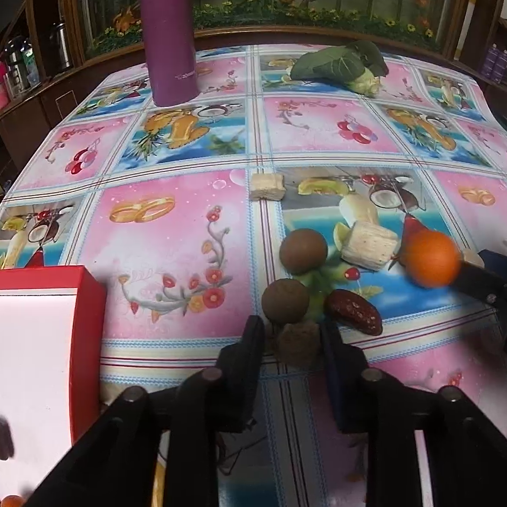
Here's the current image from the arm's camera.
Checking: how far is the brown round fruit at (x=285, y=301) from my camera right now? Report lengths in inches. 5
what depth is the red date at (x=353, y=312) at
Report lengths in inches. 5
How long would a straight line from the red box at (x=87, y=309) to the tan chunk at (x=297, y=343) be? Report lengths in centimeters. 11
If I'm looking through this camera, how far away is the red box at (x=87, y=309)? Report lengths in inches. 4
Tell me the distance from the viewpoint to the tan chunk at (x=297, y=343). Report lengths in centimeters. 12
